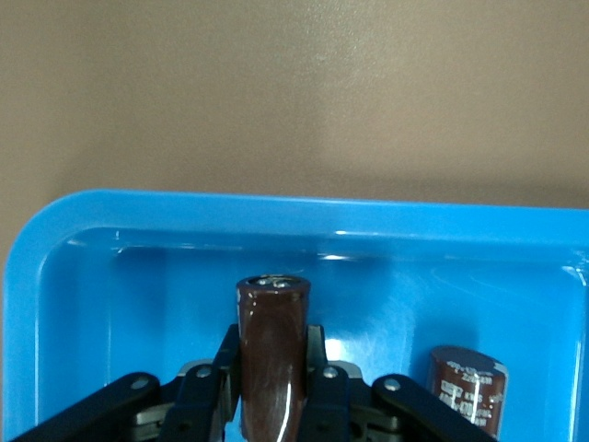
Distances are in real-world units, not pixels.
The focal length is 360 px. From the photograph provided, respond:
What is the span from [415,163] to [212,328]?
117mm

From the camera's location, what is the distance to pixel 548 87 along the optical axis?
0.522 feet

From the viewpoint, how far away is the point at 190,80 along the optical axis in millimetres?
155

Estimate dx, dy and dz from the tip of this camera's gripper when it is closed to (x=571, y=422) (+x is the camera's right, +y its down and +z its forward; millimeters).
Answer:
(138, 30, 1)

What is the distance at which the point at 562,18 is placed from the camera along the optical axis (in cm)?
15.8

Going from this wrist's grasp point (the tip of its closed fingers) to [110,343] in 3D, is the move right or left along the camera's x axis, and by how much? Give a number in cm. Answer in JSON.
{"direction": "left", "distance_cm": 7.2}

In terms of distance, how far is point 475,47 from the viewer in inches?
6.19

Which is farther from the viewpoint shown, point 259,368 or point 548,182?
point 548,182

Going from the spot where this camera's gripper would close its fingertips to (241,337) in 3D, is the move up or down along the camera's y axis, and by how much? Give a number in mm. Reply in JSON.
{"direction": "up", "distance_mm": 19}

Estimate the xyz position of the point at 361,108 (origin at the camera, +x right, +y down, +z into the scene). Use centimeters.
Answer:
(2.8, -5.2, 15.7)

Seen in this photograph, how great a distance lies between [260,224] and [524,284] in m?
0.12

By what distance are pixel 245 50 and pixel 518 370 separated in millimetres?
190

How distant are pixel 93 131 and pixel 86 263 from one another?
0.06m

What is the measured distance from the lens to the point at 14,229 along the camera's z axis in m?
0.16

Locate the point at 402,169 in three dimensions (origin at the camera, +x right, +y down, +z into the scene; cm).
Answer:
(4.7, -2.5, 15.9)

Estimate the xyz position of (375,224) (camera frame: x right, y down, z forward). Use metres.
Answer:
(0.027, 0.000, 0.126)

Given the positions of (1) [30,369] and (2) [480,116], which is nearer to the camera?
(1) [30,369]

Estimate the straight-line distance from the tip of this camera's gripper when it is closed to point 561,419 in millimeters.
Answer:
137

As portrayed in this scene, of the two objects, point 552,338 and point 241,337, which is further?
point 552,338

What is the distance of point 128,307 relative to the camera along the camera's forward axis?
15.6 cm

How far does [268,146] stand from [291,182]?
0.02 m

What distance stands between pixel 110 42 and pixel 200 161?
6.4cm

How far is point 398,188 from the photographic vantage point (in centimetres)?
16.0

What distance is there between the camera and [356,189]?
15.9cm

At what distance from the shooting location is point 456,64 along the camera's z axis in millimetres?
157
